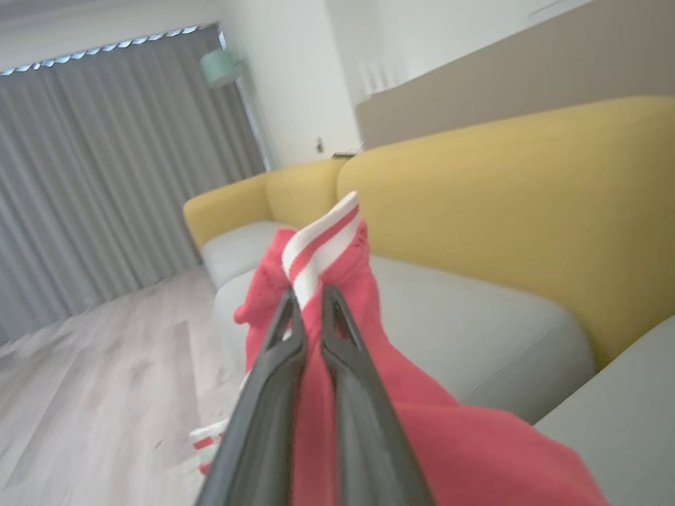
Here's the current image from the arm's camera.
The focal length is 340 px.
sensor-to-surface at column 202, row 420 distance:
115.3 cm
the surface at column 505, row 369 to the surface at column 199, row 159 dist:
324.6 cm
depth at the surface at column 71, row 221:
279.9 cm
